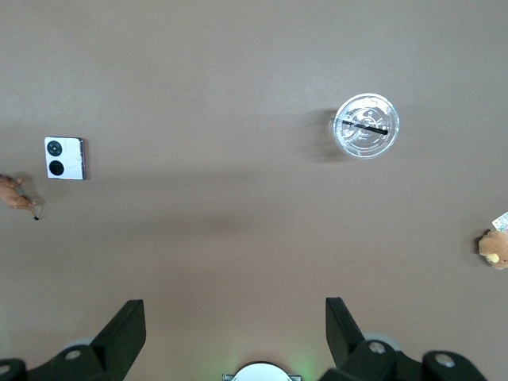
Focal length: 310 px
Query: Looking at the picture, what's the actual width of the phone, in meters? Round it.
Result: 0.08
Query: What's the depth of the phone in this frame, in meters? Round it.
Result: 0.61
